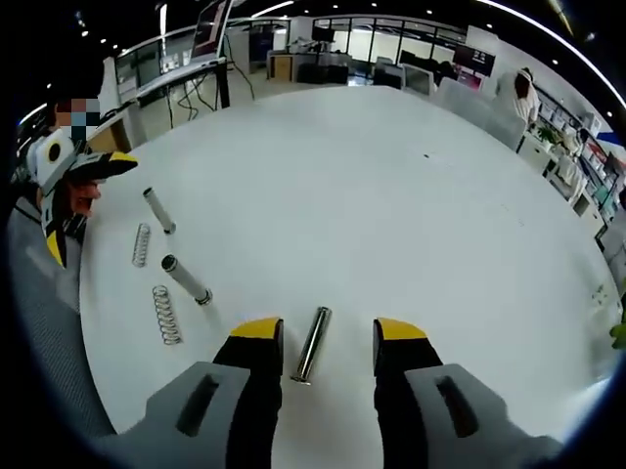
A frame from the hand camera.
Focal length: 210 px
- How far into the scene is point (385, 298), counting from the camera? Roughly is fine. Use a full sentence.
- Measured from the camera, point (385, 298) is 16cm away.
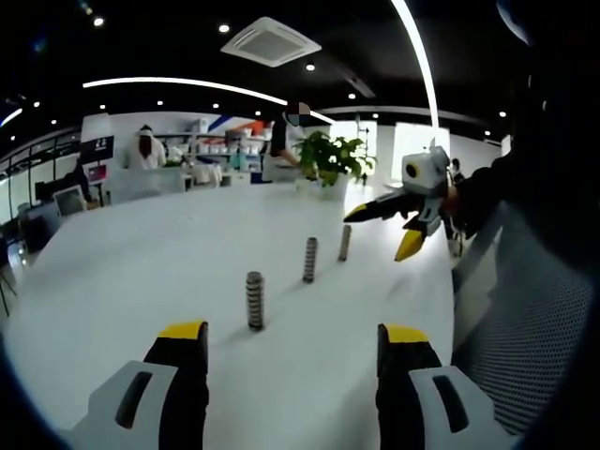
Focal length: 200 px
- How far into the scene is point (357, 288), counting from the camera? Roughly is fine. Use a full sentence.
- Measured from the camera, point (357, 288) is 24cm away.
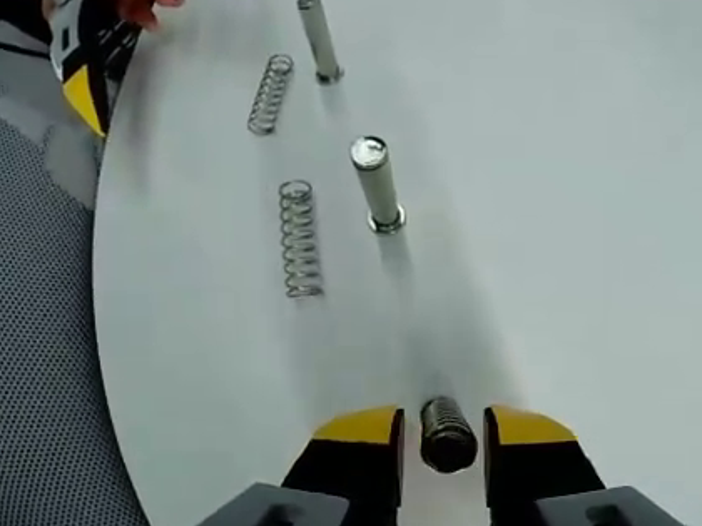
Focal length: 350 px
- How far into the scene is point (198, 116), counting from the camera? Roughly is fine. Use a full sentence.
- Measured from the camera, point (198, 116) is 21cm away.
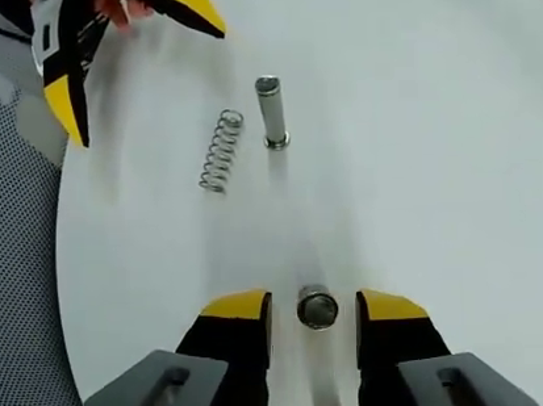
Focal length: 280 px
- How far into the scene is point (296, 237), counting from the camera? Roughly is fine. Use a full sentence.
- Measured from the camera, point (296, 237) is 16cm away.
